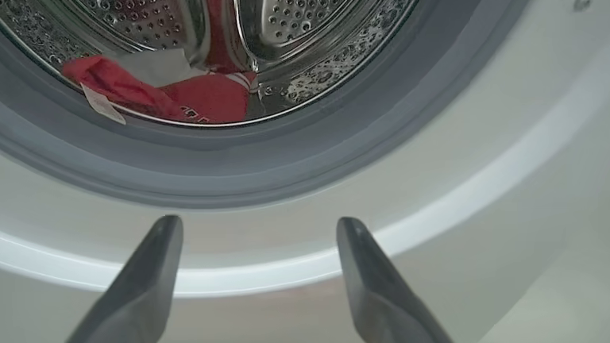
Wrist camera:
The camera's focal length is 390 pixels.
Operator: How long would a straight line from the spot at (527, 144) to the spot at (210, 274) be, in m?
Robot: about 0.231m
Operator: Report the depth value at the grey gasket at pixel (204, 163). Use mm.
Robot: about 247mm
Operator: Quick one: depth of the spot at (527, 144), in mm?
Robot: about 256mm
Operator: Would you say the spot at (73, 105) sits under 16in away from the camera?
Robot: yes
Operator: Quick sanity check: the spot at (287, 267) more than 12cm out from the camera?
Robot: yes
